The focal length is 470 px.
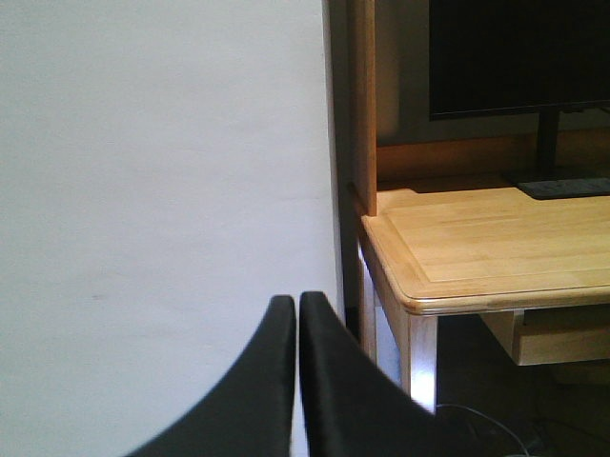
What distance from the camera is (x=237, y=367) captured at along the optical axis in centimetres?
8.4

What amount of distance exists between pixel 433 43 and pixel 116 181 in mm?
599

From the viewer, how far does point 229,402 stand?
0.07 meters

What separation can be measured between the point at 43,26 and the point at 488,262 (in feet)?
2.44

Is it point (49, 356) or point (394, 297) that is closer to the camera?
point (394, 297)

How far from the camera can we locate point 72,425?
3.267ft

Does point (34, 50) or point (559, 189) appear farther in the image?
point (559, 189)

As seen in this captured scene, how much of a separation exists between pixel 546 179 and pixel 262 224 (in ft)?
1.89

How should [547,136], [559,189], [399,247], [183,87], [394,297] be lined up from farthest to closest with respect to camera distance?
[547,136] → [559,189] → [183,87] → [399,247] → [394,297]

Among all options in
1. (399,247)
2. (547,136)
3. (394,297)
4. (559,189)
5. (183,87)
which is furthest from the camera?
(547,136)

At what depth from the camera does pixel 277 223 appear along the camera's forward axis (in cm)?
85.6

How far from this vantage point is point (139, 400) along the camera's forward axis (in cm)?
97.8

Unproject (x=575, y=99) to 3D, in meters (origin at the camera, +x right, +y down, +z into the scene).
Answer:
(0.510, -0.198, 0.873)

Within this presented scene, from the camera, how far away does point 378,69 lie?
103.1cm

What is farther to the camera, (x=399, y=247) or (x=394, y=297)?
(x=399, y=247)

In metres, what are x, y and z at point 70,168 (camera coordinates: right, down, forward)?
(-0.383, -0.068, 0.811)

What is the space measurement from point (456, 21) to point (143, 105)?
0.55 m

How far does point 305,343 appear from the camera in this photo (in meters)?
0.10

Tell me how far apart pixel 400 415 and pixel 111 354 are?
38.71 inches

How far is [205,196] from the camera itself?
0.84 meters

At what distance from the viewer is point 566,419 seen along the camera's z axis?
52.40 inches

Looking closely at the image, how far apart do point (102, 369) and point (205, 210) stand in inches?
15.84

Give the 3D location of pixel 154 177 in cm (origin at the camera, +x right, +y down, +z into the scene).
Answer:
(-24.3, -5.2, 82.2)
